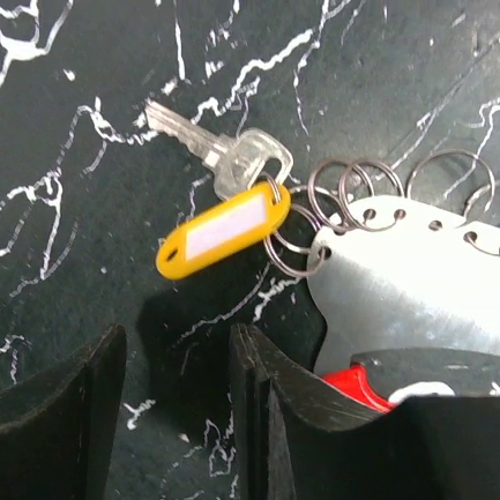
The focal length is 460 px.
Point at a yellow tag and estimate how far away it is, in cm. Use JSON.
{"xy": [251, 216], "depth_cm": 13.5}
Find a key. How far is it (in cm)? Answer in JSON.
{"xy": [236, 161], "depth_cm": 14.7}
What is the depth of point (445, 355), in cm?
13.7
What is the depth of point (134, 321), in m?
0.165
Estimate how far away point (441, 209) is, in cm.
13.3
